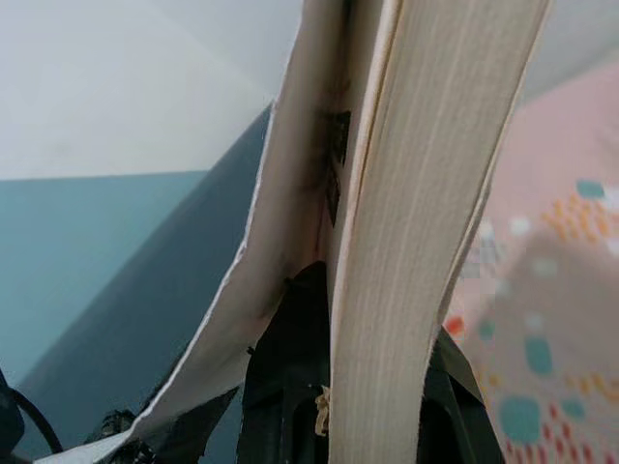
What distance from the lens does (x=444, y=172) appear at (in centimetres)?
5.7

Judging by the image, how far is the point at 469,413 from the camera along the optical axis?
0.221ft

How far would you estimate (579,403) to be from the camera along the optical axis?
0.34m

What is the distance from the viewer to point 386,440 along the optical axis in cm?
6.1

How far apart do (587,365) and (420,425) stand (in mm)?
371

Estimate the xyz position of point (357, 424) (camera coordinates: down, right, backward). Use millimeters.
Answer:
(30, 7, -60)

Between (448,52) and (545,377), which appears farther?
(545,377)

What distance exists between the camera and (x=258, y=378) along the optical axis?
0.222 ft

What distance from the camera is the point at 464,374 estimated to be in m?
0.07

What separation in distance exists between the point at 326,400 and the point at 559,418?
15.01 inches

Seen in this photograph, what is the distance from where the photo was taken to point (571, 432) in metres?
0.33

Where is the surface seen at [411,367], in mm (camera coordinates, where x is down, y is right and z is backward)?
(21, 16, -60)

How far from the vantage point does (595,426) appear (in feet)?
1.05

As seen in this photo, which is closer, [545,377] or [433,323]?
[433,323]

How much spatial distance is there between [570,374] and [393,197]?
1.304ft

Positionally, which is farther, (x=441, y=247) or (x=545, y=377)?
(x=545, y=377)

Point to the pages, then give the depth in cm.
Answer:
[416,222], 5.8 cm
